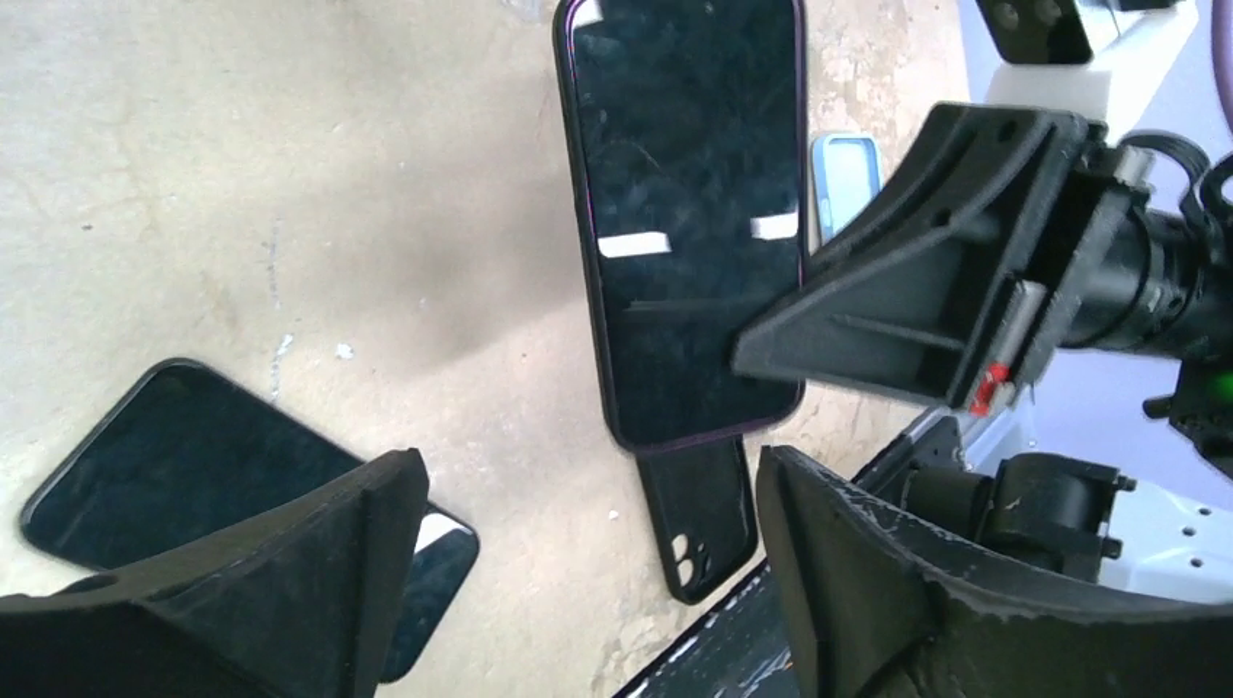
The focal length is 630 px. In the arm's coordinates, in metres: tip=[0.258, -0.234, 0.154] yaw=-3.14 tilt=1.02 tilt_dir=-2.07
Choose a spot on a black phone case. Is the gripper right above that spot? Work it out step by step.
Black phone case: pixel (605, 386)
Where the gripper would land: (394, 416)
Offset right in the picture ~ 0.039 m
Offset up in the picture ~ 0.016 m
Picture right, in the arm's axes = (cos(yaw), sin(yaw)) = (cos(-3.14), sin(-3.14)) = (-1.000, -0.002)
Picture up, in the arm's axes = (-sin(yaw), cos(yaw)) = (0.002, -1.000)
Move = offset right * picture right + offset up * picture up = 0.039 * (-1.000, -0.002) + 0.016 * (0.002, -1.000) = (-0.039, -0.016) m
Target = tip + move = (0.258, -0.234) + (-0.039, -0.016) = (0.219, -0.250) m
Length of the move = sqrt((-0.039)**2 + (-0.016)**2) = 0.042 m
Lined up (within 0.02 m)? 0.042 >= 0.02, so no
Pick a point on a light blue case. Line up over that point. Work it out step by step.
Light blue case: pixel (845, 160)
Where the gripper would land: (394, 416)
Offset right in the picture ~ 0.326 m
Offset up in the picture ~ 0.174 m
Picture right, in the arm's axes = (cos(yaw), sin(yaw)) = (cos(-3.14), sin(-3.14)) = (-1.000, -0.002)
Picture up, in the arm's axes = (-sin(yaw), cos(yaw)) = (0.002, -1.000)
Move = offset right * picture right + offset up * picture up = 0.326 * (-1.000, -0.002) + 0.174 * (0.002, -1.000) = (-0.326, -0.175) m
Target = tip + move = (0.258, -0.234) + (-0.326, -0.175) = (-0.068, -0.409) m
Length of the move = sqrt((-0.326)**2 + (-0.175)**2) = 0.370 m
Lined up before moving (within 0.02 m)? 0.370 >= 0.02, so no
